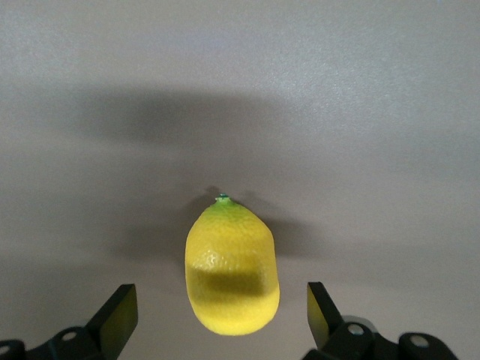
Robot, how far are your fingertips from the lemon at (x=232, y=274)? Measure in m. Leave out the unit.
0.011
